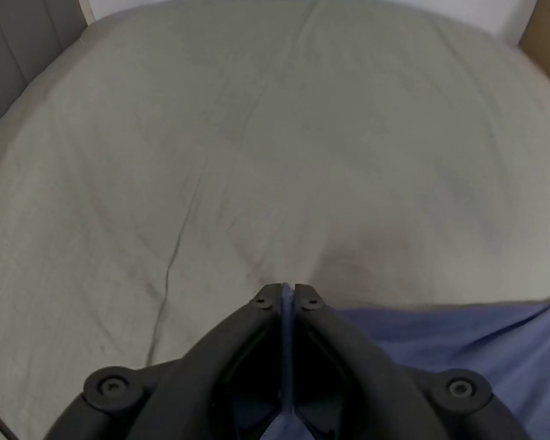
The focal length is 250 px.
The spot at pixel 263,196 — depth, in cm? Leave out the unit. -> 16.8
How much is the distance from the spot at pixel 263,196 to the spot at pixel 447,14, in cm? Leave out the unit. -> 81.5
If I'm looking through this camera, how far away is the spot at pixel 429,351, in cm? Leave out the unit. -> 12.6
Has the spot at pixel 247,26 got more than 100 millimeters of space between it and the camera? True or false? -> true
